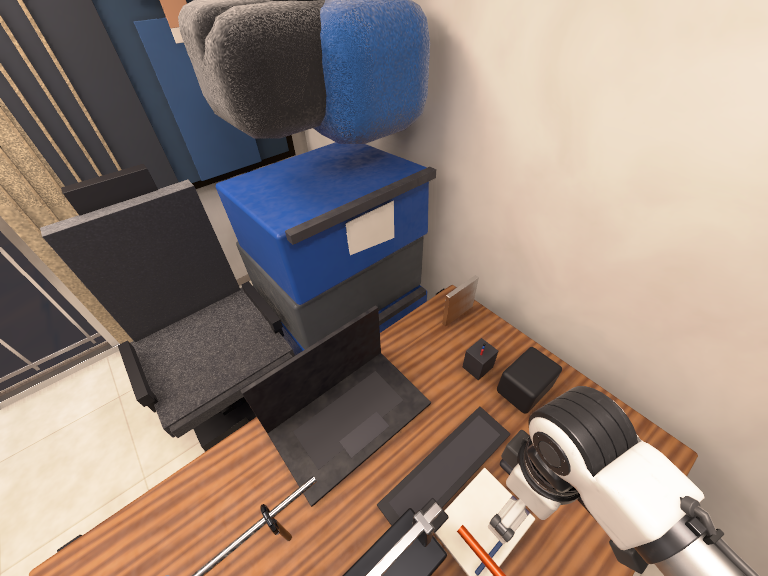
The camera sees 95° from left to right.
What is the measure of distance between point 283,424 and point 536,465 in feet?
3.391

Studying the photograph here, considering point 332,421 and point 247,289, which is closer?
point 332,421

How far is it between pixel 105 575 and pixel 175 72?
2043mm

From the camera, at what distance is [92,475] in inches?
72.07

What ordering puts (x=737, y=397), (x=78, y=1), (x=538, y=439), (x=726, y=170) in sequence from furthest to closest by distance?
(x=78, y=1)
(x=737, y=397)
(x=726, y=170)
(x=538, y=439)

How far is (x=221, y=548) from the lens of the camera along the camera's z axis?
38.30 inches

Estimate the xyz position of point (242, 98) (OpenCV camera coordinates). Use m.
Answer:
(-0.415, -0.556, 1.027)

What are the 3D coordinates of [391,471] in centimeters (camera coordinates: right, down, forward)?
(2.4, 57.7, 110.1)

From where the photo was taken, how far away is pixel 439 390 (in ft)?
4.245

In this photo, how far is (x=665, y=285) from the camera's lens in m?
1.121

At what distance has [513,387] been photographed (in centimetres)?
118.2

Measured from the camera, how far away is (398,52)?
1.127 meters

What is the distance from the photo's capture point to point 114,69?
1.606 m

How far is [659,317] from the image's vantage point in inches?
46.59

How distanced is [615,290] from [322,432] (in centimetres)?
114.7

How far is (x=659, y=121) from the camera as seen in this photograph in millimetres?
939

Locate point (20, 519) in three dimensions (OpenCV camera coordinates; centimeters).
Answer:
(-176.2, 112.2, 169.7)

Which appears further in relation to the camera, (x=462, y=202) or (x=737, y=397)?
(x=462, y=202)

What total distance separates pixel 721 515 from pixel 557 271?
44.43 inches

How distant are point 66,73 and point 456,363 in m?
2.067

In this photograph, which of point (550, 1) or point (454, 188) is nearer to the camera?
point (550, 1)

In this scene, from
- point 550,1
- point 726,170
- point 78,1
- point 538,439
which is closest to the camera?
point 538,439

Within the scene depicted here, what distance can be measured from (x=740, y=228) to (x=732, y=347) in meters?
0.384
